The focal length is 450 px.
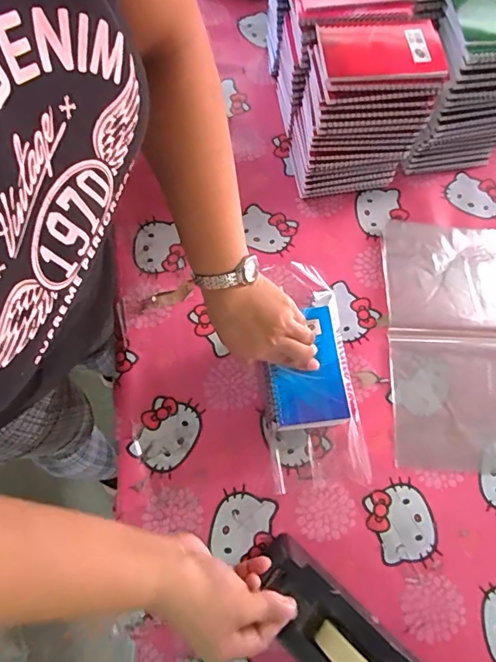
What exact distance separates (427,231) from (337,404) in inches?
11.62

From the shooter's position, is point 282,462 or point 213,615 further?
point 282,462

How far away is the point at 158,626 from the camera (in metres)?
0.48

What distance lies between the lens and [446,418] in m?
0.56

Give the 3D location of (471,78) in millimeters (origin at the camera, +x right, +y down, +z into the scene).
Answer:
(258, -292, 512)

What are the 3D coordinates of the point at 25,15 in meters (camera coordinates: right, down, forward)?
(-0.095, -0.135, 0.185)

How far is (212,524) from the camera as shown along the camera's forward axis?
513 millimetres

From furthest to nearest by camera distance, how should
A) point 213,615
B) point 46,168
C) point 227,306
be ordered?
1. point 227,306
2. point 213,615
3. point 46,168

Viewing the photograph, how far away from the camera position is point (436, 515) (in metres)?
0.53

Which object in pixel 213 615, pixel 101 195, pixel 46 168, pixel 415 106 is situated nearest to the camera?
pixel 46 168

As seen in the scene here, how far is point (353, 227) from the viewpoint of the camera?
0.63m

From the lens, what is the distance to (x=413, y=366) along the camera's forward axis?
22.52 inches

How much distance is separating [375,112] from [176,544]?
0.49m

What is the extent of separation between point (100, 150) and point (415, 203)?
52.2cm

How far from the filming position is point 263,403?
0.55 metres

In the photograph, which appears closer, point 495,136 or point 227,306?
point 227,306

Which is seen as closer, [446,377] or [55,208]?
[55,208]

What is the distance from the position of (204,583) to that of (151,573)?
0.04 metres

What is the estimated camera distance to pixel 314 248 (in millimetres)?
617

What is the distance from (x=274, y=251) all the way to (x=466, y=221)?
0.28 meters

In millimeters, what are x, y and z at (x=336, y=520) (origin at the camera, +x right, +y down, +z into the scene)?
(99, 212, 518)

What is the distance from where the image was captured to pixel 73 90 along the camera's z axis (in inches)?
8.51

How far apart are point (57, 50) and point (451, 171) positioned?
61.5 centimetres
